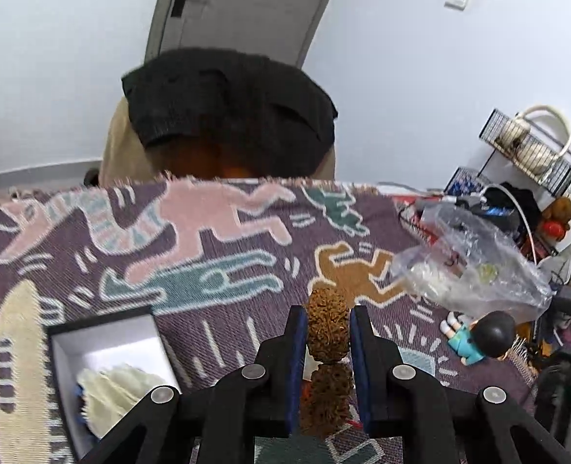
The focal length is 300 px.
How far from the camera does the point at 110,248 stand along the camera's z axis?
12.85 inches

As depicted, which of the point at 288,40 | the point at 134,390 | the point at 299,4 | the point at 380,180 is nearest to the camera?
the point at 134,390

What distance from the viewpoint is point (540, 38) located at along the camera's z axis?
0.485 m

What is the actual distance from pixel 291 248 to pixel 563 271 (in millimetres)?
565

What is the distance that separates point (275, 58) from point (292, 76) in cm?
107.0

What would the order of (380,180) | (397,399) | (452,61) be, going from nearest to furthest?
(397,399), (452,61), (380,180)

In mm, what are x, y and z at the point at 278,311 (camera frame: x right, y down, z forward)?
(-9, 90, 332)

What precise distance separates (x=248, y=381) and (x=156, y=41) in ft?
5.168

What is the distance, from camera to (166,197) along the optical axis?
38.8 cm

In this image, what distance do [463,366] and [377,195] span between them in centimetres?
35.6

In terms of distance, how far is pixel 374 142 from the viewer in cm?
116.0

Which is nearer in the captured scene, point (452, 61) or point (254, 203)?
point (254, 203)

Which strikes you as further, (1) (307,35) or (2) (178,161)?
(1) (307,35)

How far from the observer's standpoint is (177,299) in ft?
1.006

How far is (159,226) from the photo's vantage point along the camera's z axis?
1.225 ft

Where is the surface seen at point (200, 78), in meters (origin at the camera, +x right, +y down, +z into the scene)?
(-0.172, -0.294, 0.512)

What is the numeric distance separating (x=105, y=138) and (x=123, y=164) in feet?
3.966

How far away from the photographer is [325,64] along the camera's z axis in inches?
54.16

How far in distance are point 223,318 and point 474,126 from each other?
0.897 metres

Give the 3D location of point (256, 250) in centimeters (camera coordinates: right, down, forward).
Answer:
(-3.9, 2.5, 39.3)

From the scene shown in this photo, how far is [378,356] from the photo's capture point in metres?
0.087

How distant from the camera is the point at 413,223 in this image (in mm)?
553

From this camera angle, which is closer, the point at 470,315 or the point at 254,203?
the point at 470,315
